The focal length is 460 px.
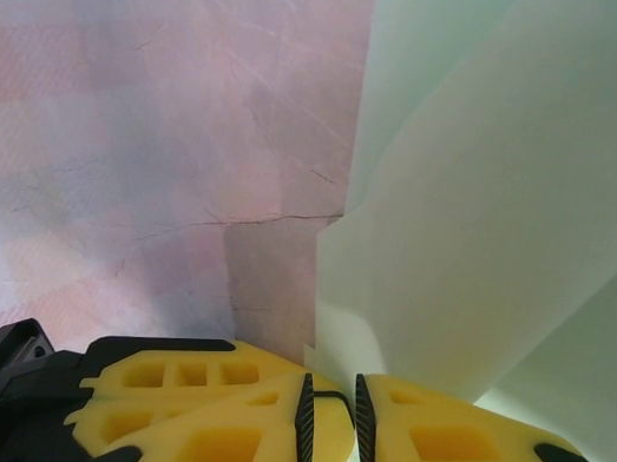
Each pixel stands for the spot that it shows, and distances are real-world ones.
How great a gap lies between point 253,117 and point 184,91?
0.087 ft

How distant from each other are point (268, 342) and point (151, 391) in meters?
0.04

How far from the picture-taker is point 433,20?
0.07 metres

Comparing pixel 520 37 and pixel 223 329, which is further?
pixel 223 329

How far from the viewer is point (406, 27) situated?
0.255 feet

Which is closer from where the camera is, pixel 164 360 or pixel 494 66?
pixel 494 66

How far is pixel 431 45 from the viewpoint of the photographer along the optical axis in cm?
7.6

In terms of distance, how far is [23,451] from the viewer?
0.329 ft

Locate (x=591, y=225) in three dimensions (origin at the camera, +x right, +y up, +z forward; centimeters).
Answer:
(4.4, 0.1, 6.9)

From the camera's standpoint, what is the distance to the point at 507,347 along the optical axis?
0.285 feet

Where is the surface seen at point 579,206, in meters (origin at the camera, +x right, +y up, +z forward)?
(0.042, 0.004, 0.069)

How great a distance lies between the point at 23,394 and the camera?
11.2 cm

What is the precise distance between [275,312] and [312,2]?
8.2 centimetres

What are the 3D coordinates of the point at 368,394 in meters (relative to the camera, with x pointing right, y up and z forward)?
(0.010, -0.028, 0.079)

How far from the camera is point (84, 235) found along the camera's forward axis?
210mm

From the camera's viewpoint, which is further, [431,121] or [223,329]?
[223,329]

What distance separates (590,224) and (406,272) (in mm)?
37

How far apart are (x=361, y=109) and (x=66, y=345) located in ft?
0.93

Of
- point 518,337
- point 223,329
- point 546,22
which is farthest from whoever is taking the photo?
point 223,329

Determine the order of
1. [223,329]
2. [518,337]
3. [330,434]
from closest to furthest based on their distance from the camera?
[518,337] < [330,434] < [223,329]

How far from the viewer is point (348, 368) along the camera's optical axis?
0.396 ft

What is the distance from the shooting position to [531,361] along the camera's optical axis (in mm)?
84
